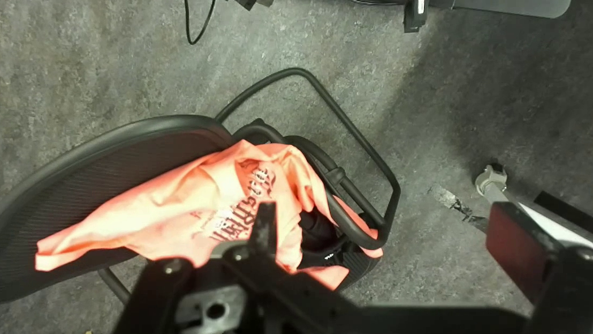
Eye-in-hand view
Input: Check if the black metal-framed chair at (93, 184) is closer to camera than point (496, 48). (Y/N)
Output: Y
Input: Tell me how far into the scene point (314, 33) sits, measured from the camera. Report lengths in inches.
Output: 53.5 inches
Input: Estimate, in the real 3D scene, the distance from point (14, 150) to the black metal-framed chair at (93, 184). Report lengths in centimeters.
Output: 157.1 centimeters
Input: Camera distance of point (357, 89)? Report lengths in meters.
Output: 1.373 meters
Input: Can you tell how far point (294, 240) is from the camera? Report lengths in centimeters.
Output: 72.5 centimeters
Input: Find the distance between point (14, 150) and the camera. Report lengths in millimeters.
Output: 1806 millimeters
